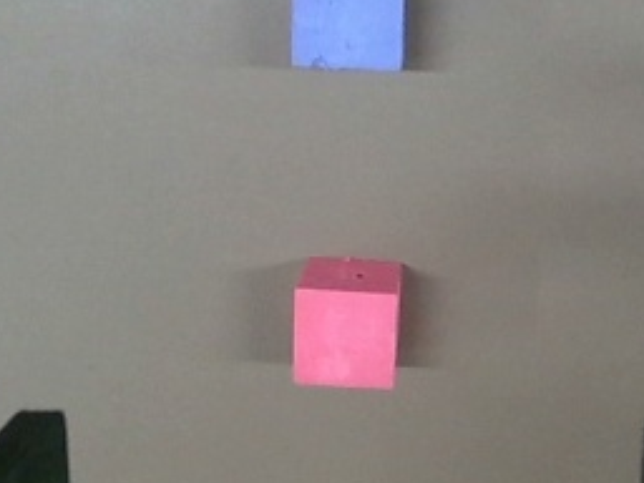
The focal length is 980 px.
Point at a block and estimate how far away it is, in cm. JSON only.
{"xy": [345, 298], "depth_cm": 56.8}
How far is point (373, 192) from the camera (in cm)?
61.6
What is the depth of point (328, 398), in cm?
63.6
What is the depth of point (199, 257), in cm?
62.4
